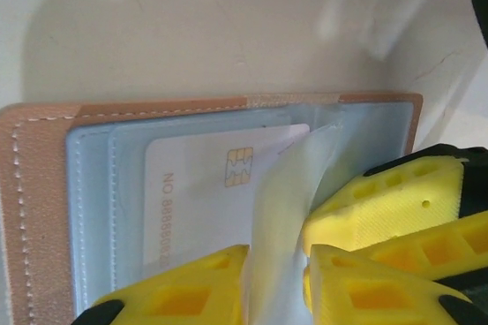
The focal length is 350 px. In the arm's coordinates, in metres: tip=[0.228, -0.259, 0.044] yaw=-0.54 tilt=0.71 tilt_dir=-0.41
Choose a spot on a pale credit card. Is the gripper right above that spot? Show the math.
Pale credit card: pixel (202, 177)
Going straight down, the gripper lands at: (227, 218)
Offset right in the image ≈ -0.007 m
Offset up in the image ≈ 0.017 m
Image right, in the arm's axes = (cos(yaw), sin(yaw)) = (cos(-0.54), sin(-0.54)) = (0.858, -0.514)
Image up, in the arm's axes = (-sin(yaw), cos(yaw)) = (0.514, 0.858)
Move = offset right · image right + offset up · image up = -0.007 · (0.858, -0.514) + 0.017 · (0.514, 0.858) = (0.003, 0.018) m
Target = tip + move = (0.228, -0.259) + (0.003, 0.018) = (0.231, -0.241) m
Distance to move = √(0.003² + 0.018²) = 0.018 m
Lined up (within 0.02 m)? 0.018 < 0.02, so yes
